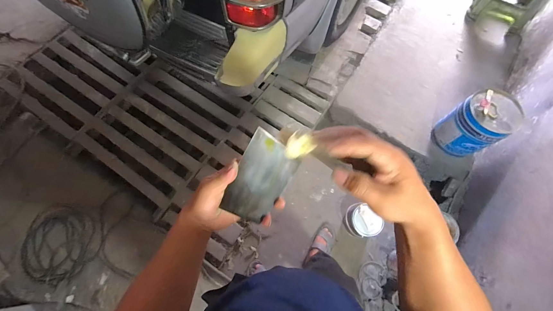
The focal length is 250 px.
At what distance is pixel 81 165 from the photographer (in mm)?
1556

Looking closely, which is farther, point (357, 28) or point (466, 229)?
point (357, 28)

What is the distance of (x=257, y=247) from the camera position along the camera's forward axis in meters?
1.360

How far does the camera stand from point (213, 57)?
3.548 ft

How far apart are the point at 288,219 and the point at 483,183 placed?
44.18 inches

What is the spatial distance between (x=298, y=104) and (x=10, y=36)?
7.333 ft

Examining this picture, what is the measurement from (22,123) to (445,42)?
121.78 inches

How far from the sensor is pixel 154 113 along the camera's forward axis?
1713 millimetres

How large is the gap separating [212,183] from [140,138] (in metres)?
1.567

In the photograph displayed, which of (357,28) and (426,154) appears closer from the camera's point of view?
(426,154)

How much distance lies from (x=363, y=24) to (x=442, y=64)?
694 millimetres

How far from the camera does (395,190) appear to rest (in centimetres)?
24.5

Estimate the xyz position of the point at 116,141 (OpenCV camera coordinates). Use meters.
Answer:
(-1.053, -0.094, 1.634)

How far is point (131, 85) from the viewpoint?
174.8 cm

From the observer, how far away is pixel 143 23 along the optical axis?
2.401 ft

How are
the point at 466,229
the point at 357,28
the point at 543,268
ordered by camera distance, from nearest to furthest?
the point at 543,268 < the point at 466,229 < the point at 357,28

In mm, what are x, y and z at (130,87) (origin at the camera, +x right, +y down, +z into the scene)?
(-1031, -477, 1751)

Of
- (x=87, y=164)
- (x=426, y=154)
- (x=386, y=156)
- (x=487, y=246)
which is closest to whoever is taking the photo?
(x=386, y=156)

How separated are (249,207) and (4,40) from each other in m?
2.770

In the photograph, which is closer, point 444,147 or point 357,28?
point 444,147

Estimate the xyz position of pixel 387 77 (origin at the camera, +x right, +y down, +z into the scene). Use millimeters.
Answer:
(860, -603, 1931)

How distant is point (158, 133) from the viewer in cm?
174.7

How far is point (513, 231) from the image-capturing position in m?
1.054
